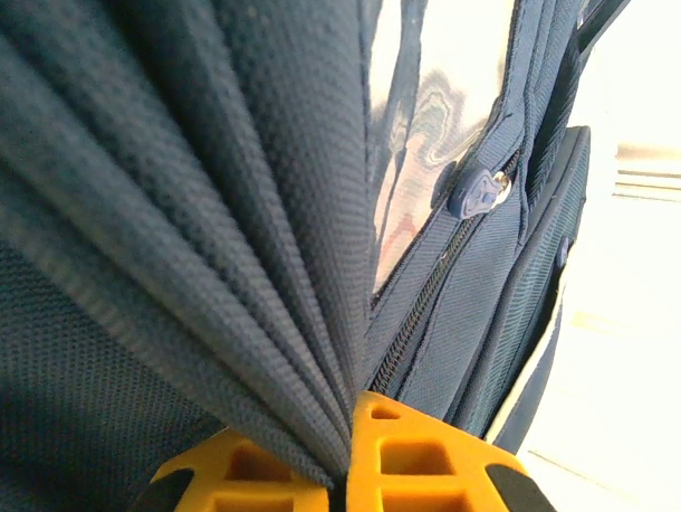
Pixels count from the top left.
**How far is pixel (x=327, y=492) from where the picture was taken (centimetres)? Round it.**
6

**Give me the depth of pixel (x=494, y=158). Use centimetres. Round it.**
15

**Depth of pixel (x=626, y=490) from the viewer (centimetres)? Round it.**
59

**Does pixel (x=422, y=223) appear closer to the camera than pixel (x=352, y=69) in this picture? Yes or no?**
No

